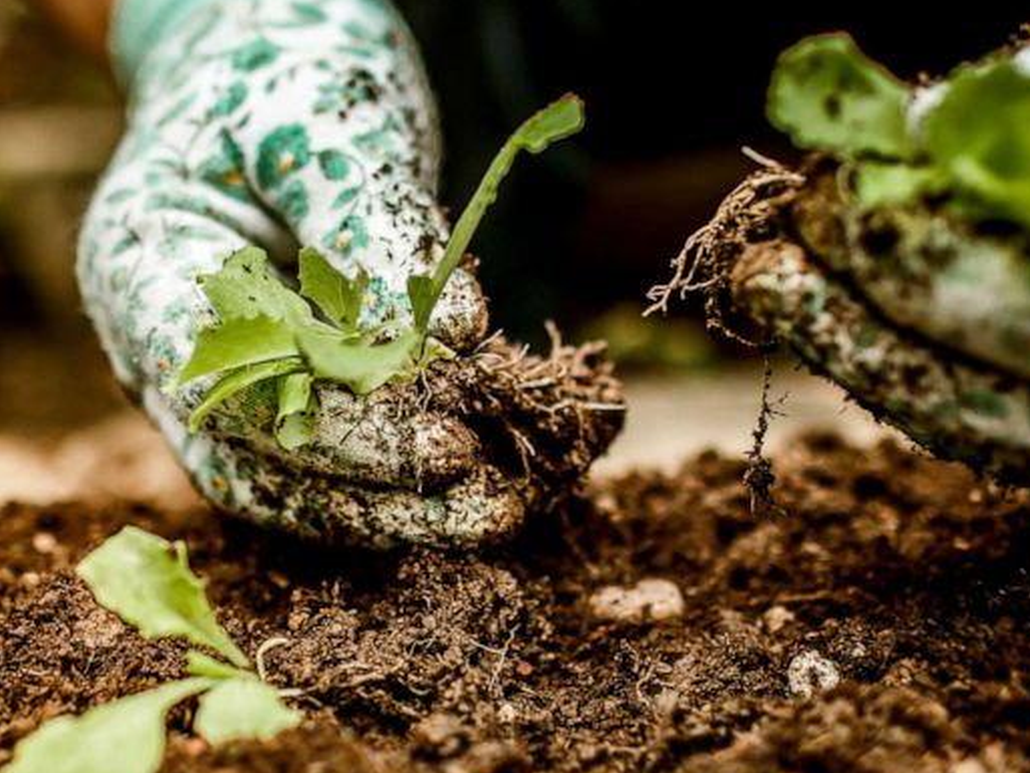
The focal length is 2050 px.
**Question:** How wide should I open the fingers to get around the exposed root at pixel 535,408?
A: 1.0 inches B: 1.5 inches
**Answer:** B

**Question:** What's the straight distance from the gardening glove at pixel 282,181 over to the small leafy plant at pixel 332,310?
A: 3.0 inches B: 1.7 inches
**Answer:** A

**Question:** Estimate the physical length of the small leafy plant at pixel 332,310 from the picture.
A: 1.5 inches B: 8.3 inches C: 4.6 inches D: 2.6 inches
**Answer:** C

